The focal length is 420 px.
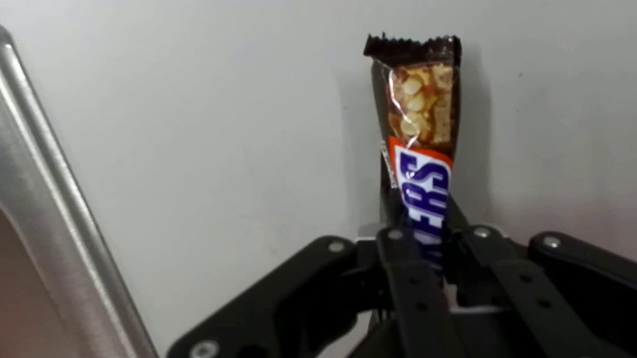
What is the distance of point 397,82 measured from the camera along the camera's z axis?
0.449 feet

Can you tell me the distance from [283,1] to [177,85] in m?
0.05

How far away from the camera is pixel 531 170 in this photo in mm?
168

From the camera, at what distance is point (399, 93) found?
137mm

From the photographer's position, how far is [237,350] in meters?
0.09

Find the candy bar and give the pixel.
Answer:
(422, 102)

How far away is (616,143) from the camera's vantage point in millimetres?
163

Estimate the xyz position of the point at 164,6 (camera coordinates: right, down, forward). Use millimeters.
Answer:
(-56, -63, 156)

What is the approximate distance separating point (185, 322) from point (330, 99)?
0.395 feet

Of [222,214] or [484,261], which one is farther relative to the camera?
[222,214]

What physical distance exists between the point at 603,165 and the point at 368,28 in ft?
0.36

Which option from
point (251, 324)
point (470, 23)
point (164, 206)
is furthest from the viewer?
point (164, 206)

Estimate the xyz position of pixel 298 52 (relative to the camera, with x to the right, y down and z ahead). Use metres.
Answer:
(-0.008, -0.048, 0.158)

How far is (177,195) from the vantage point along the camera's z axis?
17.7 centimetres

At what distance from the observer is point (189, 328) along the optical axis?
19.5cm

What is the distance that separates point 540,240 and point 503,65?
7.2 cm

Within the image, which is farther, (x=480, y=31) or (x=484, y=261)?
(x=480, y=31)

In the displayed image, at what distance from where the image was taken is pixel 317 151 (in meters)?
0.17
